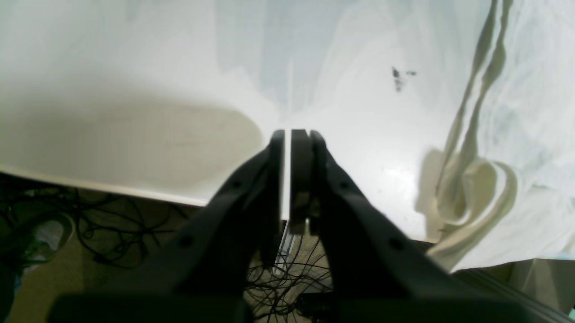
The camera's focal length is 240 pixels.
how far is the surface at <423, 123> from the surface at <467, 100> in real life
(in centimetres)

4.0cm

Between the surface at <368, 104> and the surface at <467, 100>, what's closest to the camera?

the surface at <368, 104>

Depth estimate for the surface at <423, 123>, please. (in centimetres)

15.9cm

Given the surface at <303, 199> and the surface at <528, 116>, return the one farther from the camera.

the surface at <528, 116>

